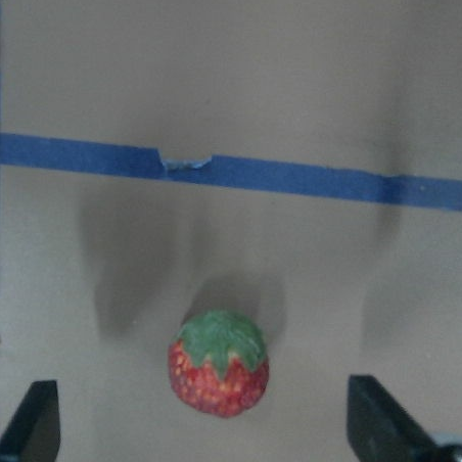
From the fingertips, how would one move along the gripper's axes to arrive at the strawberry at (x=218, y=362)? Answer in cm. Return JSON. Use signs: + is right and down and forward.
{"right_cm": 0.4, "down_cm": -1.5, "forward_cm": -1.4}
